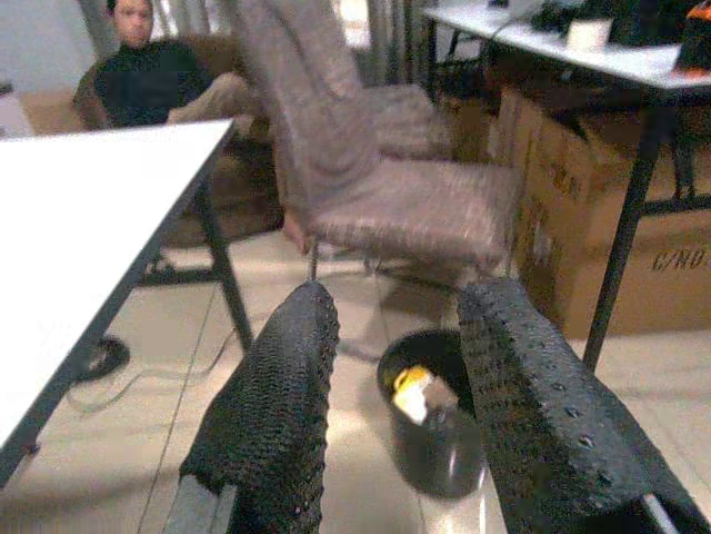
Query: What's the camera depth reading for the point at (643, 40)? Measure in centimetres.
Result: 88.7 centimetres.
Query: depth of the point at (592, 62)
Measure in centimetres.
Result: 82.0 centimetres.
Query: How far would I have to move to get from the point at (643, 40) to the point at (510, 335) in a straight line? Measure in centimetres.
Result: 107.1 centimetres.
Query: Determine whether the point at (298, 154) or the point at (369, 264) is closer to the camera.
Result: The point at (298, 154).
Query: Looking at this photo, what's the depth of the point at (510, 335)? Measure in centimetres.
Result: 7.3 centimetres.
